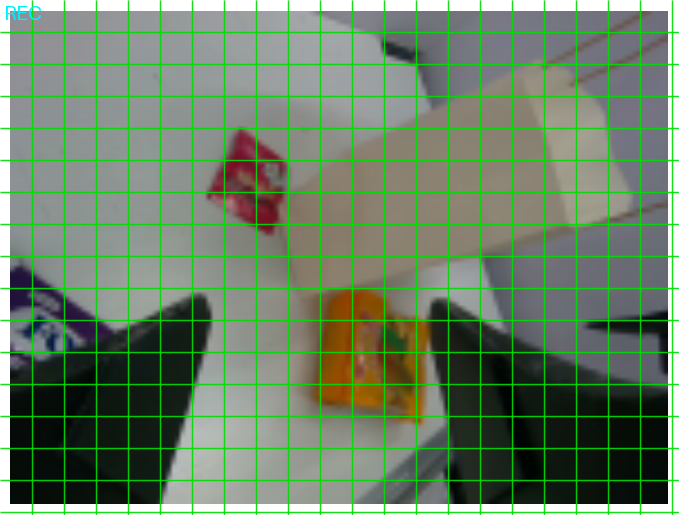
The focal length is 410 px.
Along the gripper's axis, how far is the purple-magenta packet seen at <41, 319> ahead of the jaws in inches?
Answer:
2.9
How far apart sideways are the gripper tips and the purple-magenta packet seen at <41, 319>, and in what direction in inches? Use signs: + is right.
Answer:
-8.4
